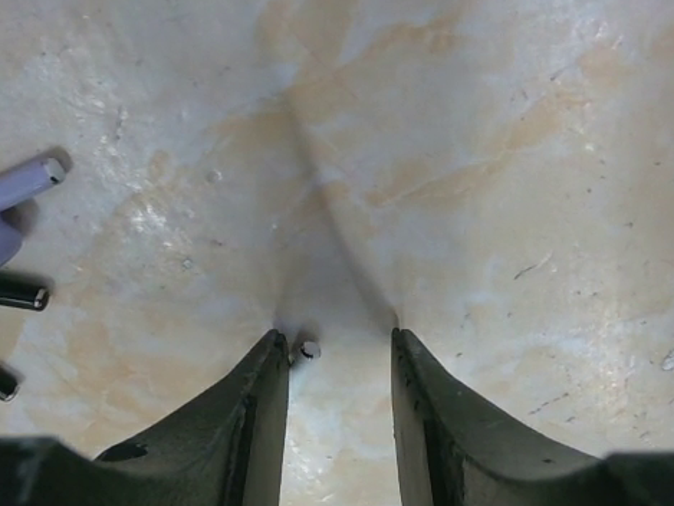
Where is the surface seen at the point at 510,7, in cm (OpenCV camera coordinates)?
(3.3, -4.6, 10.7)

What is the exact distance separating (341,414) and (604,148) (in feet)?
0.336

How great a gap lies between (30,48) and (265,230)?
59 mm

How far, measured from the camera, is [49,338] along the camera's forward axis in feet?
0.481

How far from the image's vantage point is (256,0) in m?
0.105

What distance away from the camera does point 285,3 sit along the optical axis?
4.15 inches

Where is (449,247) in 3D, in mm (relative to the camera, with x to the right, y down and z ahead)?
(27, -1, 137)

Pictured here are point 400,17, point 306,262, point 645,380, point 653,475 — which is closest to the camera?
point 653,475

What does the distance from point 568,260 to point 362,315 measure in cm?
5.4

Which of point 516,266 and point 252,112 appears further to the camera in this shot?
point 516,266

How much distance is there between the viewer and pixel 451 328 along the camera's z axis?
0.497ft

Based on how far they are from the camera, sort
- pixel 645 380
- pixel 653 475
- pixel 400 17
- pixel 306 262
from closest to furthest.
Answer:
pixel 653 475
pixel 400 17
pixel 306 262
pixel 645 380

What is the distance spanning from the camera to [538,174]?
0.417 ft

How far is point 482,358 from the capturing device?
0.158 m

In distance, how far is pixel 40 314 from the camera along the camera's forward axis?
14.2cm

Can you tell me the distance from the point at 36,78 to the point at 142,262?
0.046 metres

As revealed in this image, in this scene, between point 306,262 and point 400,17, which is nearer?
point 400,17

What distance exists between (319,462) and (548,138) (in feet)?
0.397

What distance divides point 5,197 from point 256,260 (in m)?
0.056

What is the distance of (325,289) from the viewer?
142mm

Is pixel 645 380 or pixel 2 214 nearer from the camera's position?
pixel 2 214

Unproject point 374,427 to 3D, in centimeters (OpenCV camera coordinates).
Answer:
(1.2, 5.4, 17.2)

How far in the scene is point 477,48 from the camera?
0.111 meters
